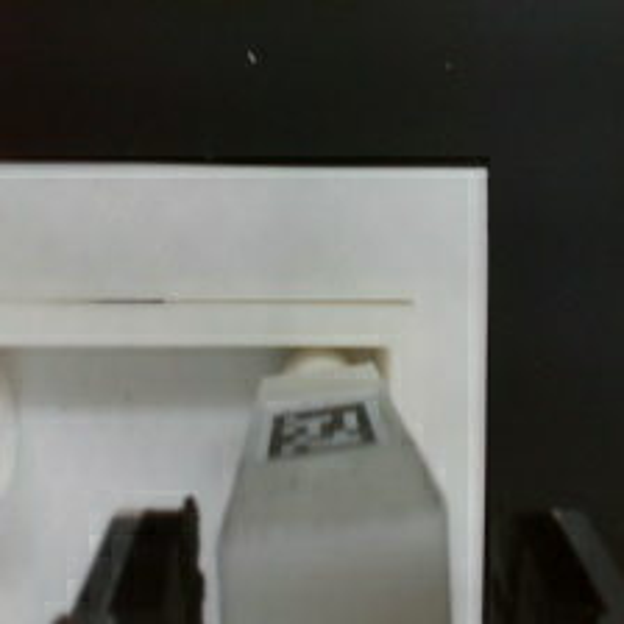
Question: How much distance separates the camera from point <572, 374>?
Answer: about 150 millimeters

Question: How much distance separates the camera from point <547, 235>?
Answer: about 148 millimeters

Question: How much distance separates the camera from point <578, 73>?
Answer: about 145 millimeters

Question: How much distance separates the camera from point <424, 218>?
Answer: about 117 millimeters

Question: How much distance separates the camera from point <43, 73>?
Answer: about 139 millimeters

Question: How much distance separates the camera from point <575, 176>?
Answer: about 147 millimeters

